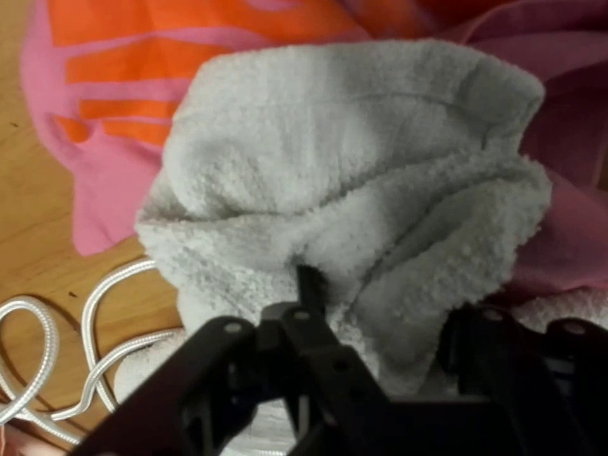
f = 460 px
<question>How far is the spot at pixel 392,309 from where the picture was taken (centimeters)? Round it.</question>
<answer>13 cm</answer>
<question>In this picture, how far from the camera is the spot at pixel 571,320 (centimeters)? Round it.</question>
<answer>12 cm</answer>
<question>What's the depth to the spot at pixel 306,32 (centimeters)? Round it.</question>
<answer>13 cm</answer>
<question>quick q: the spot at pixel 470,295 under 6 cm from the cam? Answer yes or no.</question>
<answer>No</answer>
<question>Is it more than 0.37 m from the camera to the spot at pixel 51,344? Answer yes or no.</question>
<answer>No</answer>
